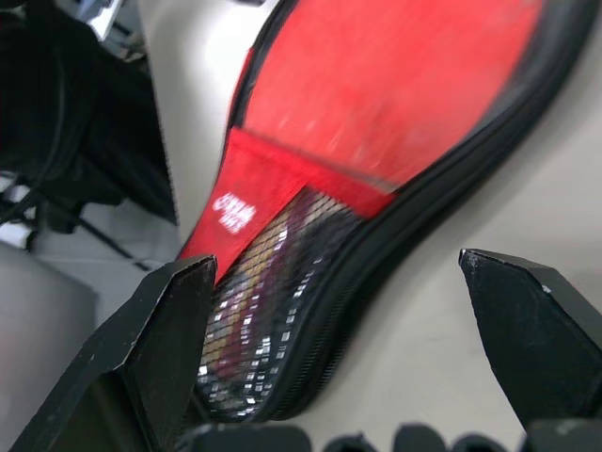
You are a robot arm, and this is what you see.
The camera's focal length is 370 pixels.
The camera is separated from the point at (412, 234) by 4.9 inches.
Judging by eye, the point at (168, 287) is 2.9 inches from the camera.
The point at (347, 168) is at a depth of 5.8 inches.
The real-world distance between the point at (390, 309) and the point at (347, 168) is approximately 2.2 inches.
From the camera's viewpoint, the closer of the point at (305, 167) and the point at (559, 293) is the point at (559, 293).
The point at (390, 309) has a depth from the camera of 5.0 inches.
